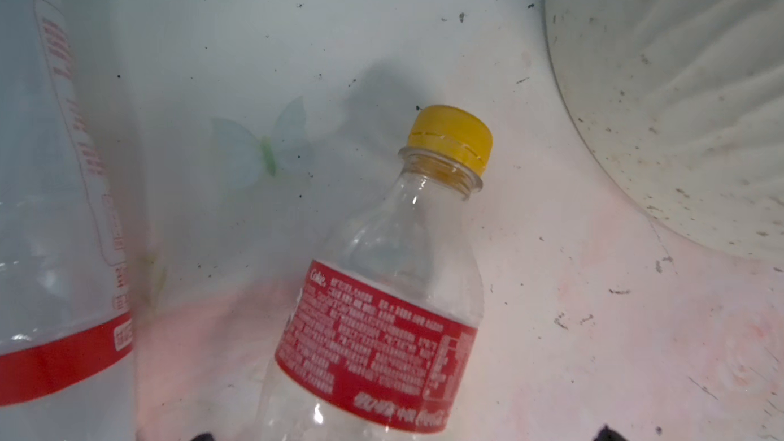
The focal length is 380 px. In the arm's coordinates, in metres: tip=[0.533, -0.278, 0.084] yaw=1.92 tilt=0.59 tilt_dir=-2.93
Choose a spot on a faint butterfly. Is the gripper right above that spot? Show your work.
Faint butterfly: pixel (262, 146)
Going straight down, the gripper lands at: (401, 421)
Gap right in the image ≈ -0.056 m
Gap up in the image ≈ 0.089 m
Image right, in the arm's axes = (cos(yaw), sin(yaw)) = (cos(1.92), sin(1.92)) = (-0.342, 0.940)
Image up, in the arm's axes = (-sin(yaw), cos(yaw)) = (-0.940, -0.342)
Move = gap right × image right + gap up × image up = -0.056 × (-0.342, 0.940) + 0.089 × (-0.940, -0.342) = (-0.065, -0.083) m
New position = tip + move = (0.533, -0.278) + (-0.065, -0.083) = (0.468, -0.361) m
Distance to move = √((-0.065)² + (-0.083)²) = 0.105 m
Lined up (within 0.02 m)? 0.105 ≥ 0.02, so no
